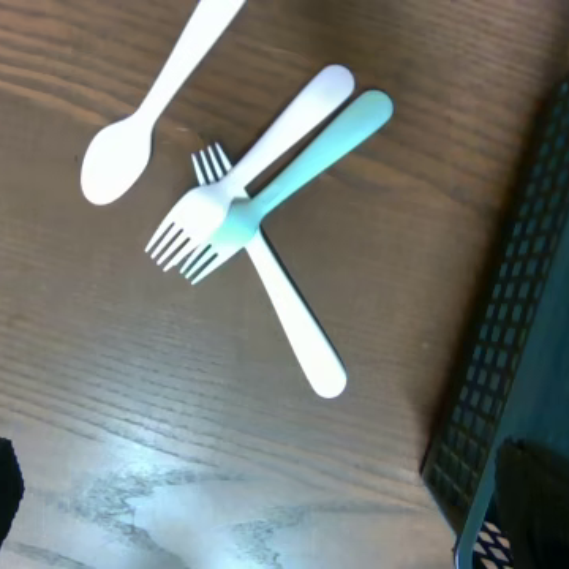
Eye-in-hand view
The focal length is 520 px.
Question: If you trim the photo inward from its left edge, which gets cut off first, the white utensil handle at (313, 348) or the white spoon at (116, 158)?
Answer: The white spoon.

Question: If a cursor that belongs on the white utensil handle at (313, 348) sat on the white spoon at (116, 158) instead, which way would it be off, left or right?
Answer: Left.

